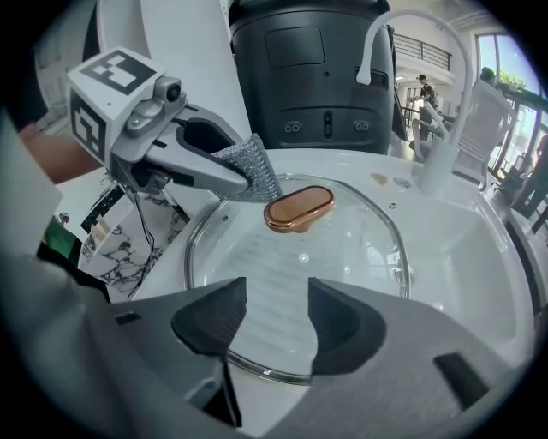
### For this image, determine the depth of point (344, 189).
9.2 inches

### Range to point (249, 216)?
9.0 inches

### Does the gap between the lens and point (370, 238) exceed 10 inches?
Nope

